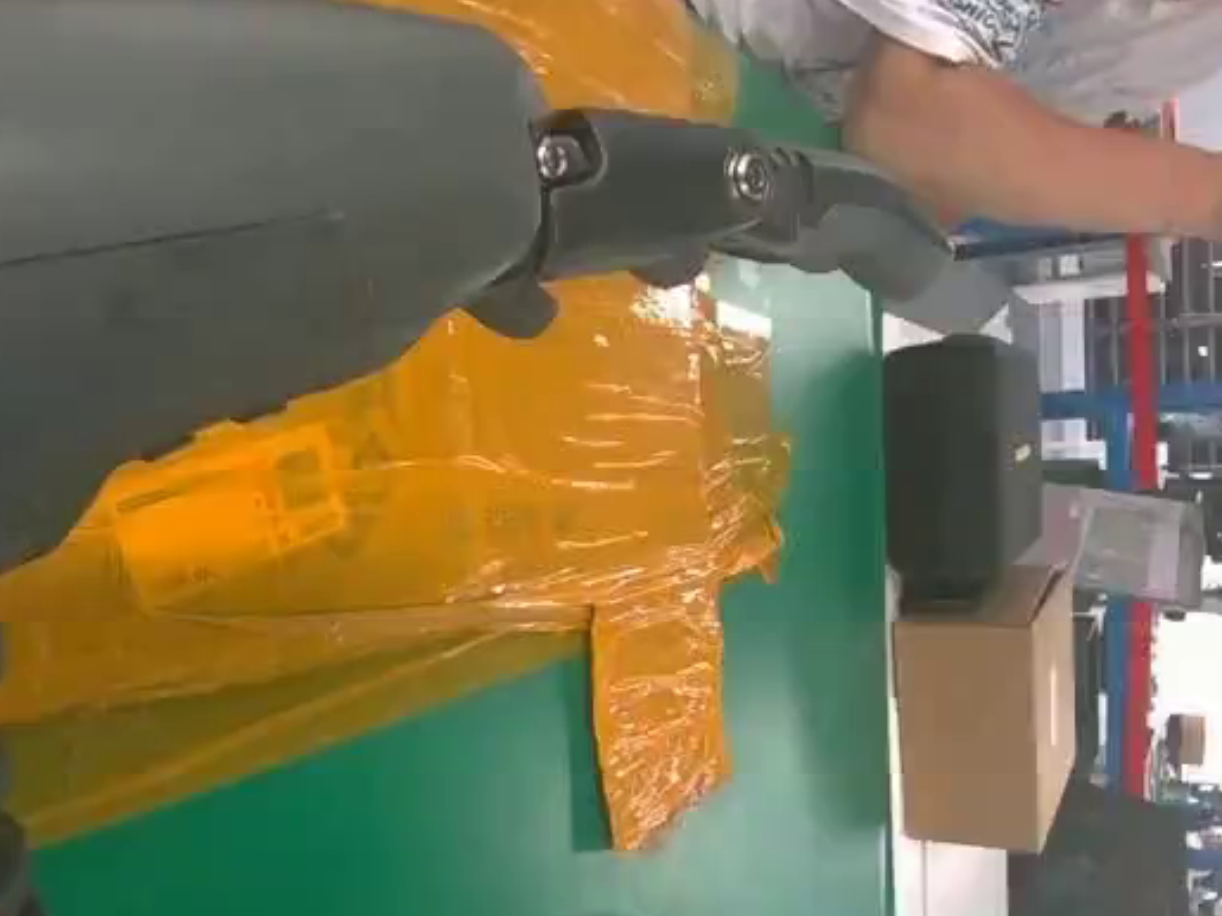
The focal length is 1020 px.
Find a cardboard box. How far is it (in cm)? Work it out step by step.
Pixel: (981, 663)
Opposite edges: (984, 606), (984, 845)
Size in the image = 845 − 606 = 239 px
Physical size ≈ 21.0 cm
Depth = focal length × physical size ÷ size in the image = 1020 × 21.0 ÷ 239 = 89.6 cm
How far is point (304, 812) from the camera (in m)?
0.313
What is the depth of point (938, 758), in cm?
87.8
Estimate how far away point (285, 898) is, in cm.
30.6
